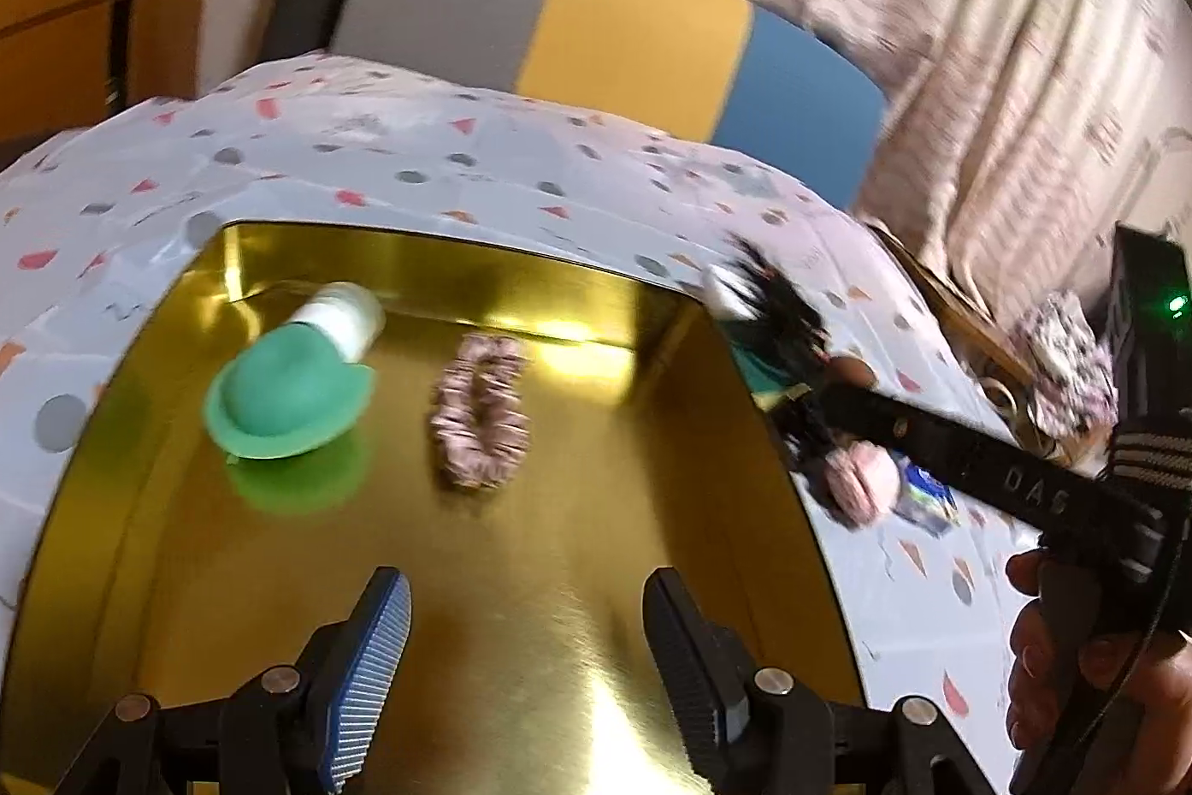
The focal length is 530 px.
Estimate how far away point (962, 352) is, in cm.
95.3
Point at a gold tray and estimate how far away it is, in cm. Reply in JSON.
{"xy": [538, 679], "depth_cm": 18.0}
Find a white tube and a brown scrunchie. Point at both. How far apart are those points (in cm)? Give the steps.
White tube: at (346, 322), depth ≈ 22.0 cm
Brown scrunchie: at (482, 411), depth ≈ 23.1 cm
Gap across the image ≈ 7.2 cm
Depth gap = 23.1 - 22.0 = 1.1 cm
Straight-line distance = √(gap across the image² + depth gap²) = √(7.2² + 1.1²) = 7.3 cm
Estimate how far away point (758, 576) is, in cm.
21.7
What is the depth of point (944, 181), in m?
0.839
